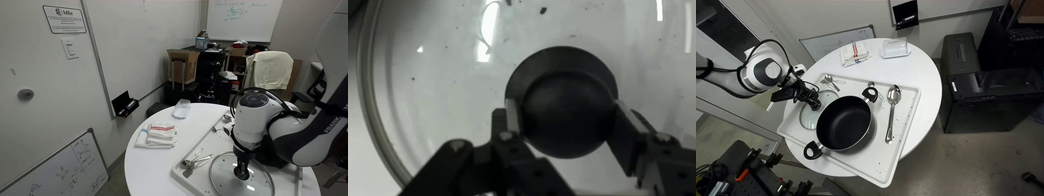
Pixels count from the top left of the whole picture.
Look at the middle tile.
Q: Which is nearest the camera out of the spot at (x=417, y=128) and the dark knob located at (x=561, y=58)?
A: Looks like the dark knob located at (x=561, y=58).
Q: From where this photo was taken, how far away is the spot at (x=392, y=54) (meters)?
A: 0.215 m or so.
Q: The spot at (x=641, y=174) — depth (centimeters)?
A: Looks like 13.7 cm.
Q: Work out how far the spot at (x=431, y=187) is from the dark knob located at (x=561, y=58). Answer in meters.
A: Estimated: 0.092 m.
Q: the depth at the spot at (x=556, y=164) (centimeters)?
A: 22.4 cm or so.
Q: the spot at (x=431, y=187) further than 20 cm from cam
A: No.
